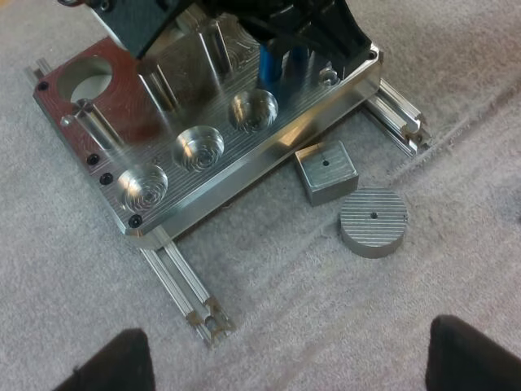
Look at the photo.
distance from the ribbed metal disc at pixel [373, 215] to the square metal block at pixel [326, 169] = 5.2 cm.
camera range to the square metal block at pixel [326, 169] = 39.2 cm.
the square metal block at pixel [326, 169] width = 4.1 cm.
